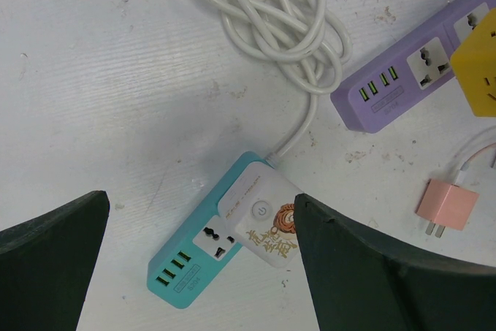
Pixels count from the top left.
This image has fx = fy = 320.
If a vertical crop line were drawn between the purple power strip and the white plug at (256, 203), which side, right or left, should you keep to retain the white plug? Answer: Left
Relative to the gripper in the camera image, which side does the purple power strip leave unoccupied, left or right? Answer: Left
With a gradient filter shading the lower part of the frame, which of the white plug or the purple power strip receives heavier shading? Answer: The white plug
